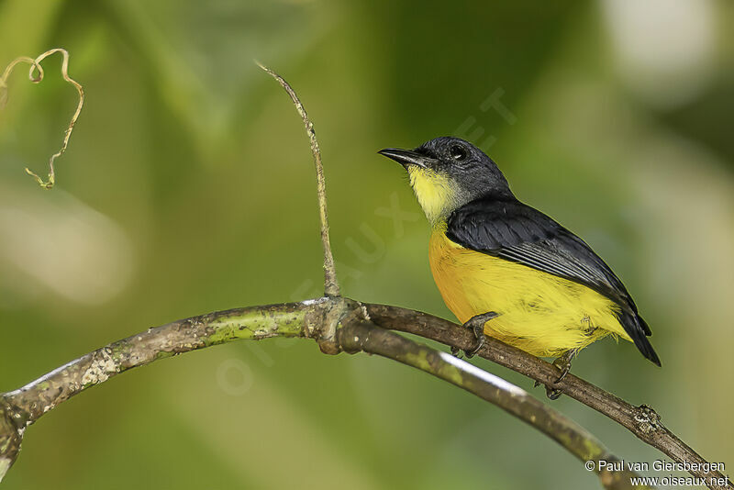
* **the bird at <513, 261> width estimate:** 0.038 m
* **physical length of the bird at <513, 261>:** 0.082 m
* **sensor-to-bird at <513, 261> distance:** 0.251 m
